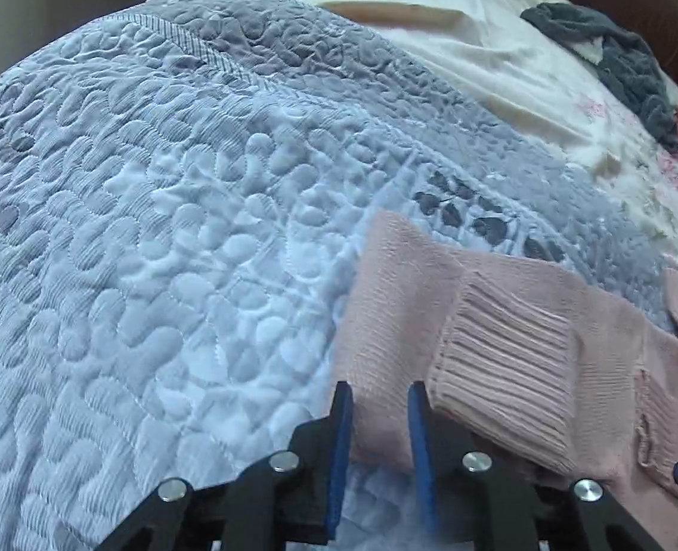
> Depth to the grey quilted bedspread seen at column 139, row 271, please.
161 mm
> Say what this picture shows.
A black gripper is held over a pink knit garment lying on a grey-blue quilted bedspread.
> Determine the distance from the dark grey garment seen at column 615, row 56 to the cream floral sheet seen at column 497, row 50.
599 mm
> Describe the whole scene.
A bed is covered with a grey-blue quilted bedspread, and a pink knit garment with ribbed sections lies on it. Behind it are a cream fabric with pink floral patterns and a dark grey cloth item. Two dark gripper fingers reach in from the bottom of the view.
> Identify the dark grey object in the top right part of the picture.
It is a crumpled piece of dark grey fabric, possibly a garment.
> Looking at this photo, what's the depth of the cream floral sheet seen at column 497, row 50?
464 mm
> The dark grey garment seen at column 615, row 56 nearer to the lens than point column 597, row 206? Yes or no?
no
